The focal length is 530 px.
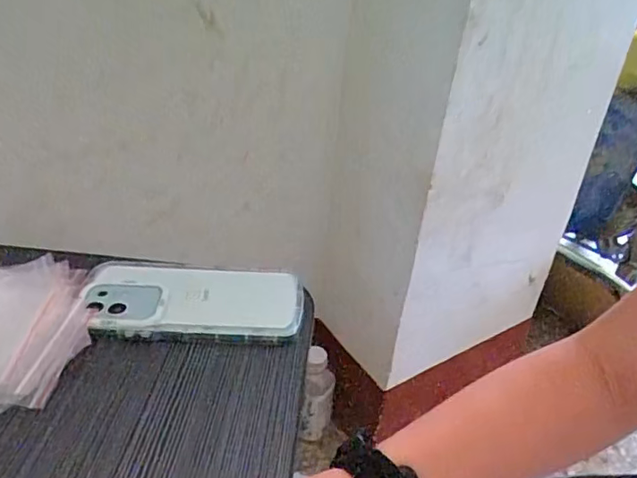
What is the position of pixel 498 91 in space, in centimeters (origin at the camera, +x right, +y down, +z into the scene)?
(20.5, -16.7, 59.8)

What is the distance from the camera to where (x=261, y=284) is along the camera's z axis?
423mm

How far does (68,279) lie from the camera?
0.410m

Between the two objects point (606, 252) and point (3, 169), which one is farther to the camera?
point (606, 252)

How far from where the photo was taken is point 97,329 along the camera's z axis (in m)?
0.369

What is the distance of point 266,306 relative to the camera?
399 mm

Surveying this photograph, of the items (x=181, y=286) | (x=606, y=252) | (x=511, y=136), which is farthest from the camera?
(x=606, y=252)

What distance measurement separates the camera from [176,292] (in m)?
0.404

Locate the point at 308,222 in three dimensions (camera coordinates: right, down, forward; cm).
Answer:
(-1.4, -2.2, 69.8)

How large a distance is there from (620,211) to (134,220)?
102.1cm

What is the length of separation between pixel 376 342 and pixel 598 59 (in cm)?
47.4

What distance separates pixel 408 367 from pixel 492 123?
375mm

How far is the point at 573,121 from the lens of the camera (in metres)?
0.705

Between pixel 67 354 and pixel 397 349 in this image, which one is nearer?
pixel 67 354

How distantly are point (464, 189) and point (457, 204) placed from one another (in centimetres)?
2.1

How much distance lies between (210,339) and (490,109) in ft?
1.381

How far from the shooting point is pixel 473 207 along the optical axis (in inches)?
26.69

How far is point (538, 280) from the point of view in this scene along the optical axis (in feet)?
2.813

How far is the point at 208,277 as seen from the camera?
16.68 inches

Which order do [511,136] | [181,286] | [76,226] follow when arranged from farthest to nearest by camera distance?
[511,136] → [76,226] → [181,286]

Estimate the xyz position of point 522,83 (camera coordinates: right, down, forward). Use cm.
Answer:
(23.7, -18.1, 61.4)

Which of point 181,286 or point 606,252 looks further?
point 606,252

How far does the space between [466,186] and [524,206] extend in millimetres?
143
